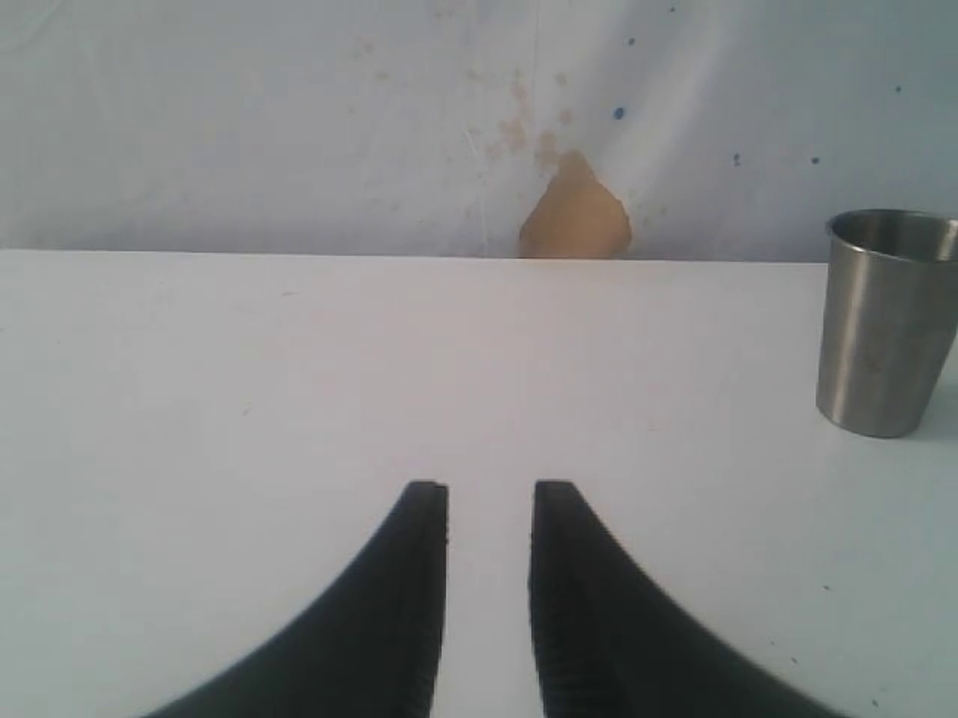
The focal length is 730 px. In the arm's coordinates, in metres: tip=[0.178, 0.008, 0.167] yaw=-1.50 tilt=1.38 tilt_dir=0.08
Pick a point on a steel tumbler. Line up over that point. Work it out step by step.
Steel tumbler: at (882, 320)
Spot straight below the gripper: below the image
Gap right in the image ~ 0.222 m
Gap up in the image ~ 0.270 m
Image right, in the arm's axes = (cos(yaw), sin(yaw)) = (cos(-1.50), sin(-1.50)) = (0.071, -0.997)
Image up, in the arm's axes = (-sin(yaw), cos(yaw)) = (0.997, 0.071)
Move = gap right * image right + gap up * image up = 0.222 * (0.071, -0.997) + 0.270 * (0.997, 0.071) = (0.285, -0.202) m
New position = tip + move = (0.178, 0.008) + (0.285, -0.202) = (0.463, -0.194) m
Distance to move = sqrt(0.285**2 + (-0.202)**2) = 0.349 m
Lined up already (within 0.02 m)? 0.349 >= 0.02, so no
